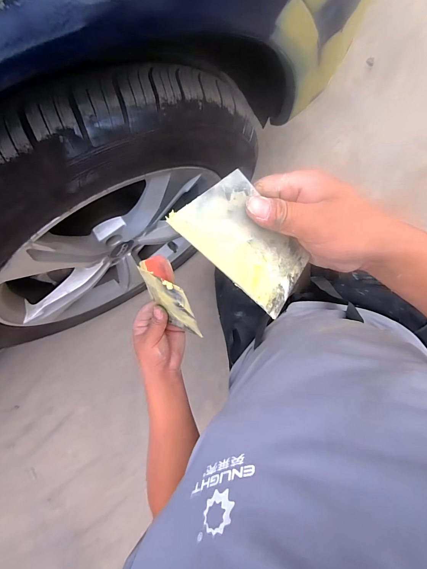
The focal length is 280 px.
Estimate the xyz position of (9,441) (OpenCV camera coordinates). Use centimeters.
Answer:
(-83.0, 63.7, 115.5)

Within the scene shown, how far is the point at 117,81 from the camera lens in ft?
0.981

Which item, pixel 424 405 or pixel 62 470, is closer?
pixel 424 405

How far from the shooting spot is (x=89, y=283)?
0.624 m

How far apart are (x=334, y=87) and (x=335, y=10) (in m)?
0.692

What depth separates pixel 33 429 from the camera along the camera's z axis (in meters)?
1.119

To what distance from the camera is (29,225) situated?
334 millimetres

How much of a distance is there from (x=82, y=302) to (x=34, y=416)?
2.238 feet

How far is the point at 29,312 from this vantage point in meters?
0.592

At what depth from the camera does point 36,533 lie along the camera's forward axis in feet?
3.755

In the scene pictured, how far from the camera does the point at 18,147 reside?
0.881 feet

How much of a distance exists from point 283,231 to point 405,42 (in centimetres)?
111.7

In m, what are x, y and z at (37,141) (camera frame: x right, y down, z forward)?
(-0.169, -0.137, 0.273)

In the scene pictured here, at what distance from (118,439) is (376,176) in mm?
1274

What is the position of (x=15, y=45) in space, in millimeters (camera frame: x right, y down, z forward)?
(-114, -138, 164)

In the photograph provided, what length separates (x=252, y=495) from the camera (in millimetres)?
226

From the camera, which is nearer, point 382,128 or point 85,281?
point 85,281

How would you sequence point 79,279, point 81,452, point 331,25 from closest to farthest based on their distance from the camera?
point 331,25
point 79,279
point 81,452

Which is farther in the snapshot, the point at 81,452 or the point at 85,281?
the point at 81,452

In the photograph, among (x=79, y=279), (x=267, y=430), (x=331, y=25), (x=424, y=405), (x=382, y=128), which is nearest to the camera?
(x=424, y=405)

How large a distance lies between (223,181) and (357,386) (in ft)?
0.750

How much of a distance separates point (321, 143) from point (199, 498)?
0.998m

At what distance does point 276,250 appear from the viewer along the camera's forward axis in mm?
256
